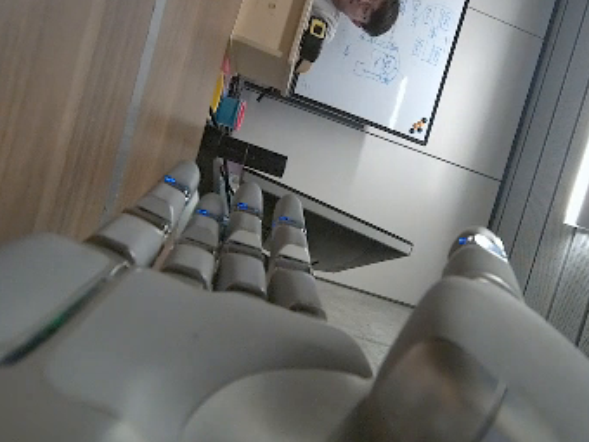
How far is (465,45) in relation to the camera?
217.5 centimetres

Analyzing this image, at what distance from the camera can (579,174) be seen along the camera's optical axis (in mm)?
1591

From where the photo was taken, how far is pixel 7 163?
17.6 cm

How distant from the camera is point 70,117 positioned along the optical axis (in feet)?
0.702

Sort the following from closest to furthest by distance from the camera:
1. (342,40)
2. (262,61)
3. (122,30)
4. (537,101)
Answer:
(122,30)
(262,61)
(342,40)
(537,101)

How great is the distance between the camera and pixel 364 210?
227.0 centimetres

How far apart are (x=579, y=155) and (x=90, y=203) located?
2155mm

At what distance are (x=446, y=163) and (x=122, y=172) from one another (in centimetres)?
224.1

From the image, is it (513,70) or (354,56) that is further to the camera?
(513,70)

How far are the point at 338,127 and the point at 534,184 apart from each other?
1123 mm

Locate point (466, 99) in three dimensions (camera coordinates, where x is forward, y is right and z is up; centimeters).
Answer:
(221.6, 104.8, 68.1)

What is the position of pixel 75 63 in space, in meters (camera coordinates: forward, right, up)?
(0.203, -0.111, 0.075)

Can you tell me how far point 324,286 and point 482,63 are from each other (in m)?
1.556

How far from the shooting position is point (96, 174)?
263mm

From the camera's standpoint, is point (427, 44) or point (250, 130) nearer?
point (427, 44)

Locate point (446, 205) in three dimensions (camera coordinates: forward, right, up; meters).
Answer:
(2.290, 0.938, 0.093)

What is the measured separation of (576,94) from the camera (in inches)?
73.41

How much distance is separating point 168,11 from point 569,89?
230.9 cm

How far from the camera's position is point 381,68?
6.361 feet

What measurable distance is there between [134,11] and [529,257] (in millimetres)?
2174

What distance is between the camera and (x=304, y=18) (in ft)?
1.947

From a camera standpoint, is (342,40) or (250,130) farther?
(250,130)

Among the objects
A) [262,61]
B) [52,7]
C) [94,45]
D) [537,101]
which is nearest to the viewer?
[52,7]
